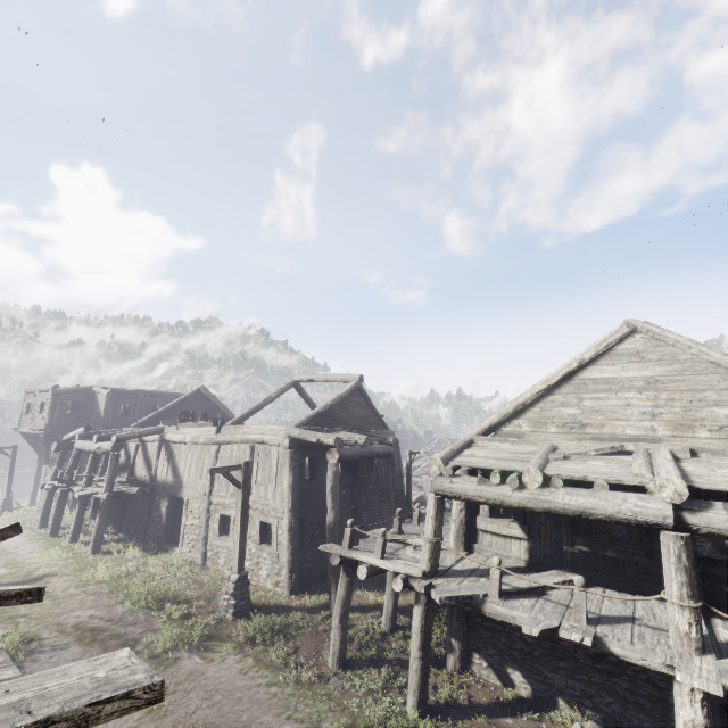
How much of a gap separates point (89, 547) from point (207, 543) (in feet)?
19.4

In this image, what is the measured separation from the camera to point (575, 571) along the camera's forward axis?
28.0 feet

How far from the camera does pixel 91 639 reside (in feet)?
32.9

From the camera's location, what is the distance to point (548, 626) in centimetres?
650

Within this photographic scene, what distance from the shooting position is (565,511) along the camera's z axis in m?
7.16

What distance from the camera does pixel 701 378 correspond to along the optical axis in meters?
8.16

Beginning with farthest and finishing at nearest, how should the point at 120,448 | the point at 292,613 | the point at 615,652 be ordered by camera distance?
the point at 120,448, the point at 292,613, the point at 615,652

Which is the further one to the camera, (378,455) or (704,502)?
(378,455)

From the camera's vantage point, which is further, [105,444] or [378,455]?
[105,444]

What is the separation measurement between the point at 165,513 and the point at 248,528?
5.86m

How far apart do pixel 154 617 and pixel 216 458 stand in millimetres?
6508

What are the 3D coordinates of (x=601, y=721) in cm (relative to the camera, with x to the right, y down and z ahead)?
(504, 761, 774)

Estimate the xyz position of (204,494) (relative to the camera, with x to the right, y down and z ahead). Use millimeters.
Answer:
(-7265, 5921, 16547)

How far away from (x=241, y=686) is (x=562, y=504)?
833 centimetres

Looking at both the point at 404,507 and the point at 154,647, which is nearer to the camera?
the point at 154,647

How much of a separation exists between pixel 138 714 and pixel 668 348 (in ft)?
46.6

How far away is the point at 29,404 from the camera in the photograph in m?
26.7

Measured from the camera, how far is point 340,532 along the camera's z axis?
619 inches

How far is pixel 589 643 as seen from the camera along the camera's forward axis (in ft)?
20.0

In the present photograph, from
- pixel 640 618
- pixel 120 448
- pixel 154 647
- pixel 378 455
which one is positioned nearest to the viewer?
pixel 640 618

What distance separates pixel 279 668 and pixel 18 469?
86.8 m

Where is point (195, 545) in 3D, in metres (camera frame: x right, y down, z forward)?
(-7.52, 8.08, 16.20)

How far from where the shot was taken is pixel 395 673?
366 inches
